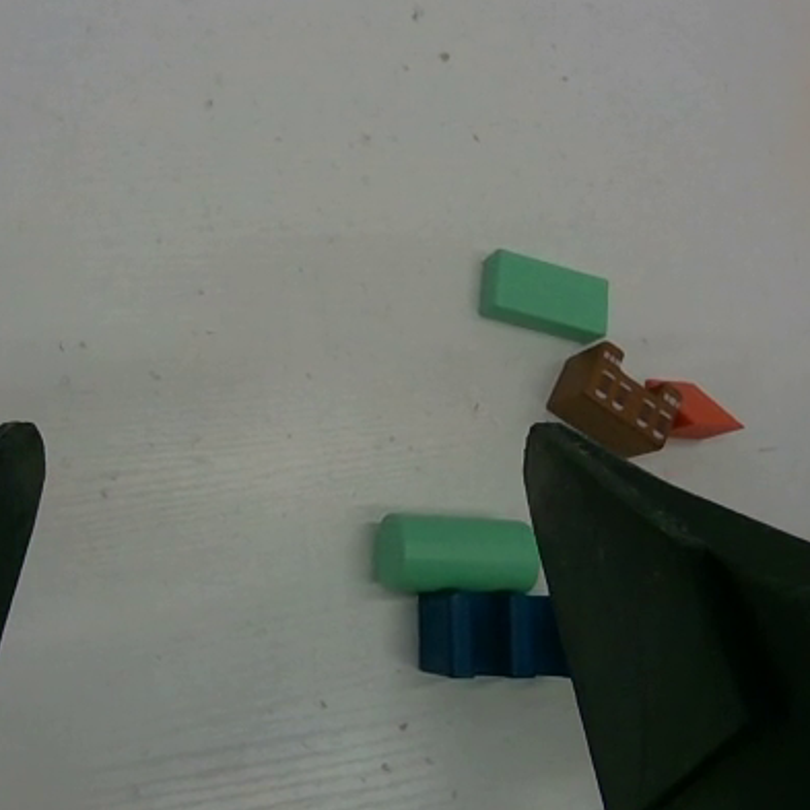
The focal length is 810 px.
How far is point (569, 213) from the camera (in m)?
0.403
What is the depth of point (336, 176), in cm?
36.7
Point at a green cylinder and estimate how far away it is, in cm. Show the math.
Location: (423, 551)
Endpoints: (456, 518), (456, 588)
Size in pixels = 588 - 518 = 70 px
True size ≈ 2.6 cm
Depth = focal length * true size / size in pixels = 810 * 2.6 / 70 = 30.1 cm
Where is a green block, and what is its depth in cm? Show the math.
Location: (528, 293)
Endpoints: (483, 280), (607, 312)
Size in pixels = sqrt((607 - 483)^2 + (312 - 280)^2) = 128 px
True size ≈ 6.2 cm
Depth = focal length * true size / size in pixels = 810 * 6.2 / 128 = 39.2 cm
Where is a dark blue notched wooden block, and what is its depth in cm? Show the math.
Location: (475, 633)
Endpoints: (493, 592), (493, 675)
Size in pixels = 675 - 592 = 83 px
True size ≈ 3.0 cm
Depth = focal length * true size / size in pixels = 810 * 3.0 / 83 = 29.3 cm
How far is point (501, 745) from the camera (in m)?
0.318
